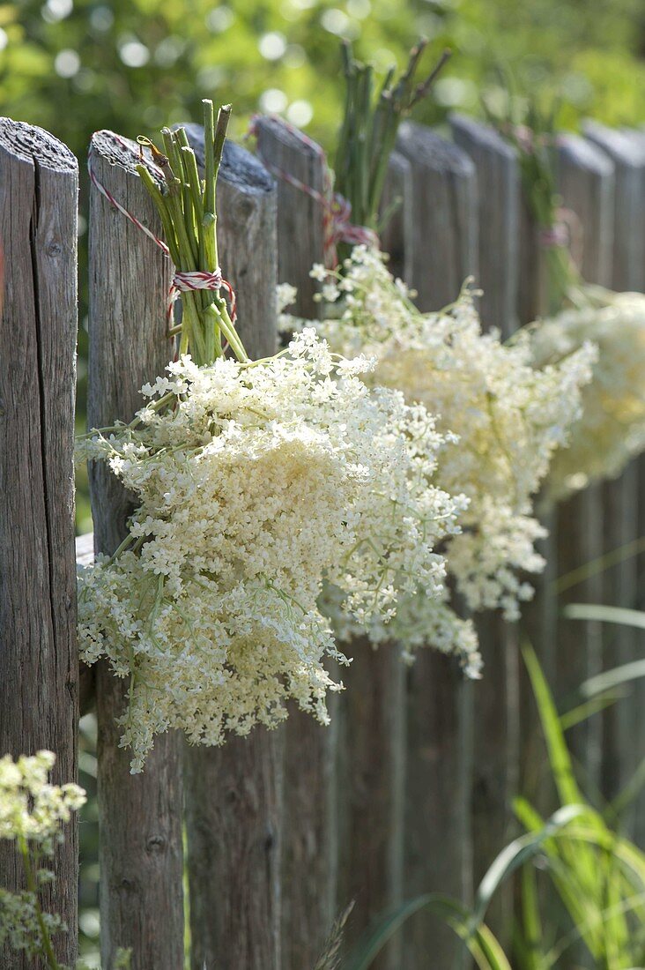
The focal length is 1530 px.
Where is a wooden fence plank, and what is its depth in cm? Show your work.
Pixel: (492, 627)
Opposite edges: (486, 126), (498, 935)
Span in pixels = √((498 − 486)² + (935 − 126)²) = 809 px
Actual span ≈ 82.5 cm
Depth = focal length × actual span / span in pixels = 1530 × 82.5 / 809 = 156.0 cm
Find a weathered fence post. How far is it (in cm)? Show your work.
Pixel: (302, 728)
Opposite edges: (291, 129), (308, 961)
Span in pixels = √((308 − 291)² + (961 − 129)²) = 832 px
Actual span ≈ 70.4 cm
Depth = focal length × actual span / span in pixels = 1530 × 70.4 / 832 = 129.5 cm
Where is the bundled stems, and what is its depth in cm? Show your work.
Pixel: (195, 233)
Opposite edges: (203, 100), (207, 362)
Span in pixels = √((207 − 203)² + (362 − 100)²) = 262 px
Actual span ≈ 16.8 cm
Depth = focal length × actual span / span in pixels = 1530 × 16.8 / 262 = 98.1 cm
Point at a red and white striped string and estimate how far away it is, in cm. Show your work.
Pixel: (179, 275)
Opposite edges: (89, 149), (233, 322)
Span in pixels = √((233 − 89)² + (322 − 149)²) = 225 px
Actual span ≈ 14.4 cm
Depth = focal length × actual span / span in pixels = 1530 × 14.4 / 225 = 97.9 cm
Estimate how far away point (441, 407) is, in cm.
110.3
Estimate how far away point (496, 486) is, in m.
1.123
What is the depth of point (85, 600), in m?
0.977
